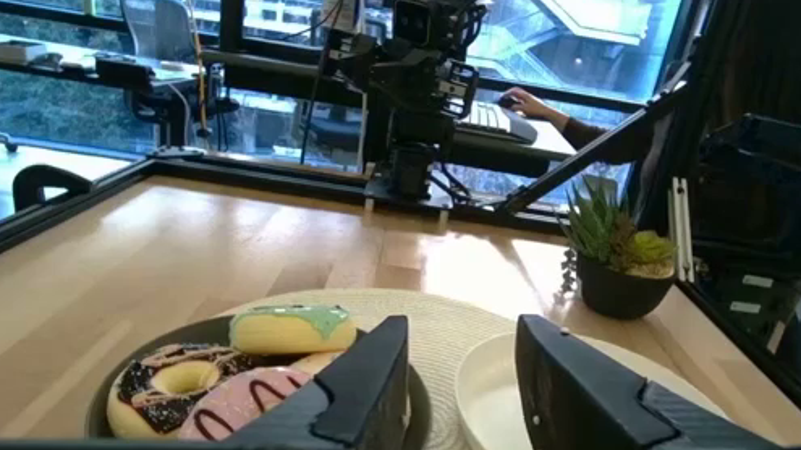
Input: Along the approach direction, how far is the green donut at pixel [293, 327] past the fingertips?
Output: Estimated 0.194 meters.
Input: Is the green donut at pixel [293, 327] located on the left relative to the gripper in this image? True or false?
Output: True.
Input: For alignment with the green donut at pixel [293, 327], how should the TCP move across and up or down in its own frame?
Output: Go 0.089 meters to the left and 0.103 meters down.
